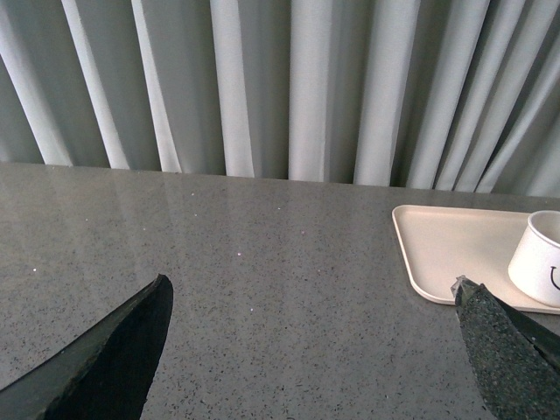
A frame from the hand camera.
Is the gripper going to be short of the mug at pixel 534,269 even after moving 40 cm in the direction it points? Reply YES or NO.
NO
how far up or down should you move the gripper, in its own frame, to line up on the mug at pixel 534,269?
down: 18.3 cm
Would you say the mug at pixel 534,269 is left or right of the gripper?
right
